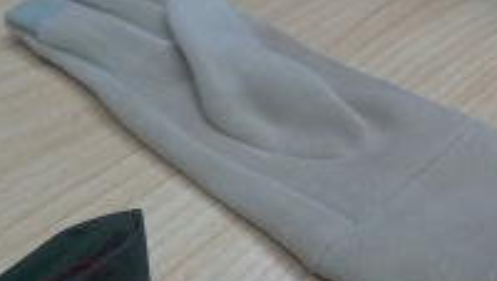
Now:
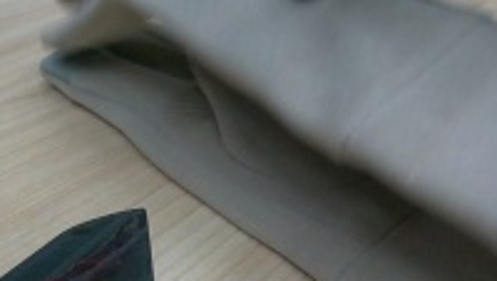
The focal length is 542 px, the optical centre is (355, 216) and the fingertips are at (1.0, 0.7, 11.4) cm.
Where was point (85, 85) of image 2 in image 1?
[56, 41]
